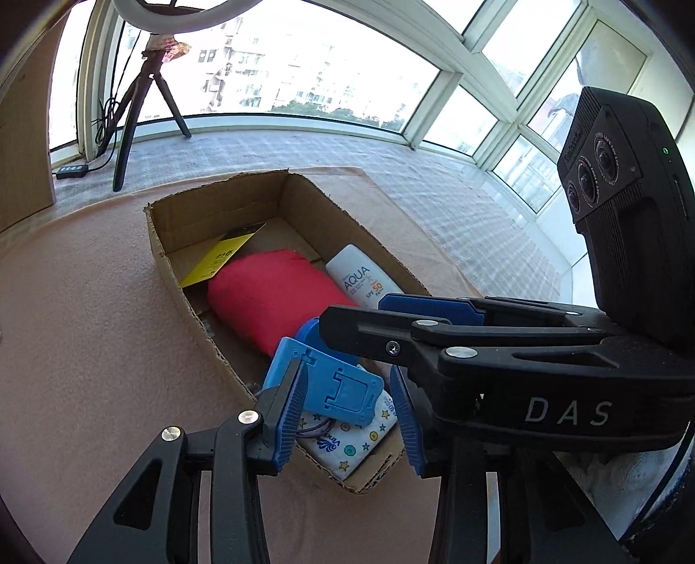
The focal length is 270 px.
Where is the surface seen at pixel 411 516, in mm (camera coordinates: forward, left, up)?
(163, -52, -185)

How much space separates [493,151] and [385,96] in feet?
3.00

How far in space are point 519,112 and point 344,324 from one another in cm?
157.7

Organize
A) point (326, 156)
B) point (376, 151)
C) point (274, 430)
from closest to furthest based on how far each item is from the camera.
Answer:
point (274, 430) → point (326, 156) → point (376, 151)

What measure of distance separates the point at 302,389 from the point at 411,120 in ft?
3.03

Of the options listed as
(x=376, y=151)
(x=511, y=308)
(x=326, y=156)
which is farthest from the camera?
(x=376, y=151)

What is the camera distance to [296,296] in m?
0.19

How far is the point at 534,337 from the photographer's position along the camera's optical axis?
0.06 m

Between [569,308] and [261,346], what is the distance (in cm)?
18.2

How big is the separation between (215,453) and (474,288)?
16.47 inches

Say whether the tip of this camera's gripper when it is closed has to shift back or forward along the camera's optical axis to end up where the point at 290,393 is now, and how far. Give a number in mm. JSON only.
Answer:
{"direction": "back", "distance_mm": 36}

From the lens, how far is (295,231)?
0.978 feet

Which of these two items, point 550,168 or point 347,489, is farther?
point 550,168

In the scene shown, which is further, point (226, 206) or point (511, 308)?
point (226, 206)

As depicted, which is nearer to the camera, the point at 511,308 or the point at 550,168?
the point at 511,308

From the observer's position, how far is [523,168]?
1134 millimetres

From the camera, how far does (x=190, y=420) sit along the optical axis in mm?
151

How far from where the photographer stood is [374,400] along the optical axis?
17.0 cm

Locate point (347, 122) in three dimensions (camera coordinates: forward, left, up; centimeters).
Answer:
(63.4, 0.4, 48.4)

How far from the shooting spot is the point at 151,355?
16.3 centimetres

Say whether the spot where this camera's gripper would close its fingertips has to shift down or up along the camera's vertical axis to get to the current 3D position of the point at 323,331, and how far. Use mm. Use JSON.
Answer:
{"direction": "up", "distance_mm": 20}

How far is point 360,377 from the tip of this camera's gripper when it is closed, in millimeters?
41

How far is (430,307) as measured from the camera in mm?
136

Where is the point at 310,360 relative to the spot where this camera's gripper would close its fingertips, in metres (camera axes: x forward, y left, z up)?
(0.022, 0.022, -0.003)

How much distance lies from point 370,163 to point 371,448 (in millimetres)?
561

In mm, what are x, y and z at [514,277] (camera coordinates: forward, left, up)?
(519, -373, 41)

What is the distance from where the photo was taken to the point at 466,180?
86.2 cm
